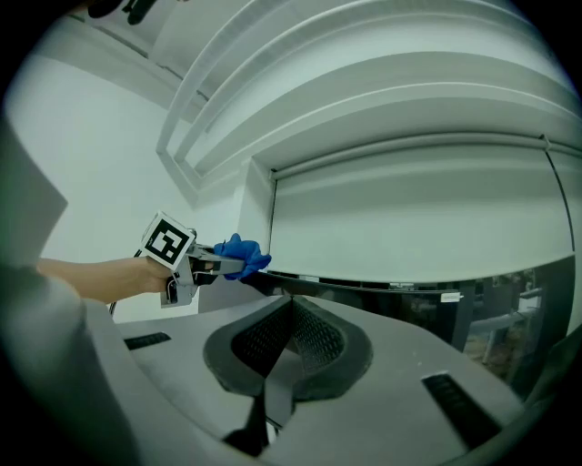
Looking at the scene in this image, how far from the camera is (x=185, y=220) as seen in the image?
1092 millimetres

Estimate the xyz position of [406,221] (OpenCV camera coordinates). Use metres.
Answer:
(0.440, -0.028, 0.437)

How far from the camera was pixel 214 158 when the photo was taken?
1015mm

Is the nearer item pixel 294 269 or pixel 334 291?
pixel 334 291

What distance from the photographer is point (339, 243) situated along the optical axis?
57.4cm

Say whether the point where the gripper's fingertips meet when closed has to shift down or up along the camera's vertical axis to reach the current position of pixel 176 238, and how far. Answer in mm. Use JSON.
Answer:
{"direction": "up", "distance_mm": 38}

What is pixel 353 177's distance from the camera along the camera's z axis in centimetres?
59.7

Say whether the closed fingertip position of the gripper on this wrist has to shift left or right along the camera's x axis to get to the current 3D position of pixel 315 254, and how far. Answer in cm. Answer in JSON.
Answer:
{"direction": "right", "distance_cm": 11.5}

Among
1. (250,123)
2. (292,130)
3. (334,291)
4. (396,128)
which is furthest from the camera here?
(250,123)

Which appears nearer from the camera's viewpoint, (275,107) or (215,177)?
(275,107)

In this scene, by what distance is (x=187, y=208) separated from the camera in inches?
44.13

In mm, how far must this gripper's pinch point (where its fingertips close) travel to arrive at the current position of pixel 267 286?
152

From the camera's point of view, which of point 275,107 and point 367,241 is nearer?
point 367,241

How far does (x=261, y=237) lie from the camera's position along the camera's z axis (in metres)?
0.78

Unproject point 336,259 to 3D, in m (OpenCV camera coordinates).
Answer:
(0.192, 0.132, 0.565)

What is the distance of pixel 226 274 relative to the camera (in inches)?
10.22

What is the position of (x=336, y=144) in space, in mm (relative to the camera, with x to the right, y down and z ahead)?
(219, -422, 605)

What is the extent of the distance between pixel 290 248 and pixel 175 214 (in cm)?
111.1

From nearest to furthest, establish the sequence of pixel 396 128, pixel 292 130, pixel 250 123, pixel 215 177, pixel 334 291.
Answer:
pixel 334 291 → pixel 396 128 → pixel 292 130 → pixel 250 123 → pixel 215 177

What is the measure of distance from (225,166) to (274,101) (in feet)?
2.03

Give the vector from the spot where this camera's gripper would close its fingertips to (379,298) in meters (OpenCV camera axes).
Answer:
(0.114, 0.031, 0.035)

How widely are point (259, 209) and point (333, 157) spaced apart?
1.622 ft

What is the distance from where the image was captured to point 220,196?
0.90m

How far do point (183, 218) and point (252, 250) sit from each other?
1.23 meters

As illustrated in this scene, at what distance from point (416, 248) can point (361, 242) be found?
21.5 cm

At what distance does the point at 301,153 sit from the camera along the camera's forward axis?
2.297 ft

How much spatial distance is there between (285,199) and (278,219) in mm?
127
